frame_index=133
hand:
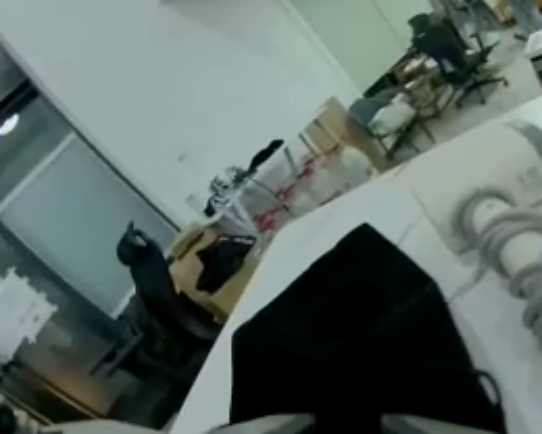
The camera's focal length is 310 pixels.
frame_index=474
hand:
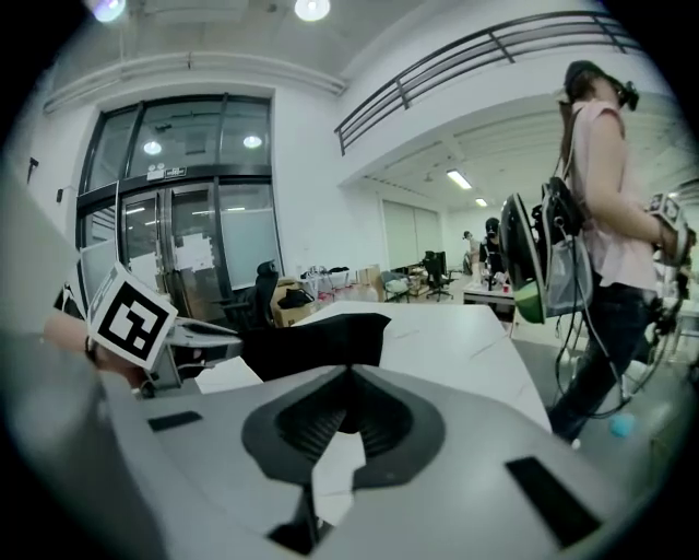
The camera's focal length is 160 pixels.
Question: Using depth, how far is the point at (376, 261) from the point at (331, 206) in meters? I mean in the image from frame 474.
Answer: 1.52 meters

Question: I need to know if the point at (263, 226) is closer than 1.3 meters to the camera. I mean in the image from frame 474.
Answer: no

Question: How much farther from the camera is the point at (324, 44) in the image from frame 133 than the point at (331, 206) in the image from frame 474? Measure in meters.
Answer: 0.51 meters

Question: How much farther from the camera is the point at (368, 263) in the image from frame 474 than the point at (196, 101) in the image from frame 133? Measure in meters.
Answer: 0.90 meters

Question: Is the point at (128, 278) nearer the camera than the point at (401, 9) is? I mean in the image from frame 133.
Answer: yes

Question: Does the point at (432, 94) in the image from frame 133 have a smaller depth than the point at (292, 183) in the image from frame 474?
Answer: no

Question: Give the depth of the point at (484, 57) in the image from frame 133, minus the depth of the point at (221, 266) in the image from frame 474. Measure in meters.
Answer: 0.64 meters

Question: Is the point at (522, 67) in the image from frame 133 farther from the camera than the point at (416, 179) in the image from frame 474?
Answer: no

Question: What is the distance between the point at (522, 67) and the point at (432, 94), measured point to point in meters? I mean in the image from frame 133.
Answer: 1.16 meters

